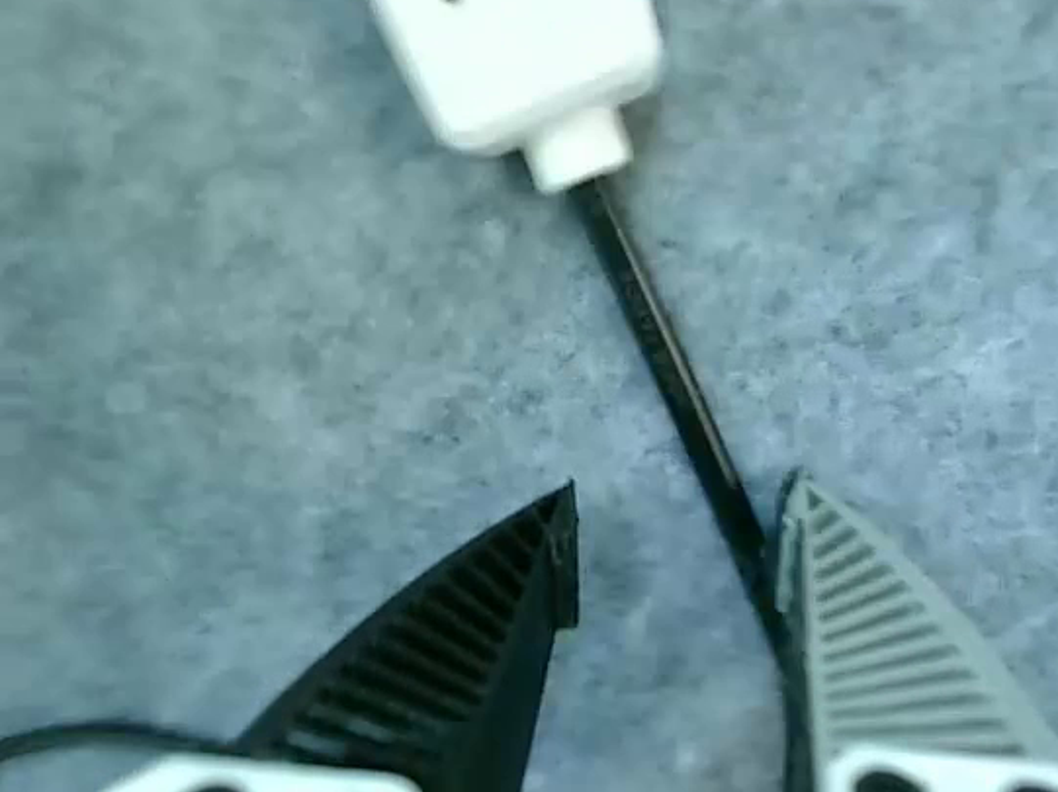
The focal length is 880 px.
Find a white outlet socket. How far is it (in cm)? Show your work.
Position in the image: (513, 32)
Edge pixels: (394, 58), (661, 58)
Size in the image = 661 - 394 = 267 px
True size ≈ 2.9 cm
Distance = focal length * true size / size in the image = 880 * 2.9 / 267 = 9.6 cm
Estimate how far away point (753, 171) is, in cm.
11.2
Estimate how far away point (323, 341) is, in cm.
12.3
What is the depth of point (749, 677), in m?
0.121
